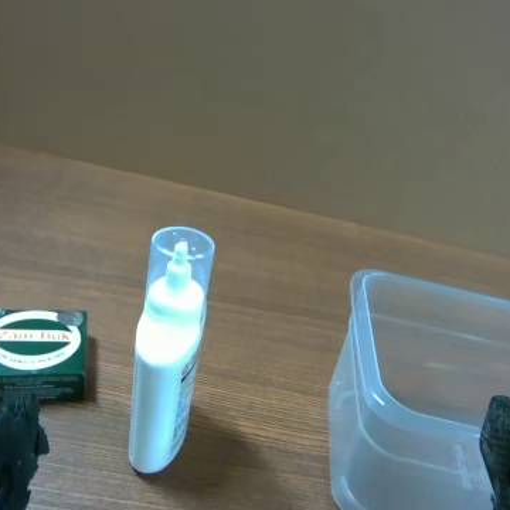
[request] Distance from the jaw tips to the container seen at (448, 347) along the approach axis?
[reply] 196mm
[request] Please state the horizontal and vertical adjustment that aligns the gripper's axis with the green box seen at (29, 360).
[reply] 141mm to the left / 105mm down
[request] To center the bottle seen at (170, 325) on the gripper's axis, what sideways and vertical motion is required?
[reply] 42mm to the left / 49mm down
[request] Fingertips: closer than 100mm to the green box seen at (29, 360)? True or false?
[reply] false
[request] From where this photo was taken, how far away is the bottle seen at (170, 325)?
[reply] 212mm
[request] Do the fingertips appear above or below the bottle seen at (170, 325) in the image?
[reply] below
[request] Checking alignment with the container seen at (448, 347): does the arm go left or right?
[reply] right
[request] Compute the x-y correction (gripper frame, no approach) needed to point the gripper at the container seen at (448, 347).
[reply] 132mm to the right / 131mm down
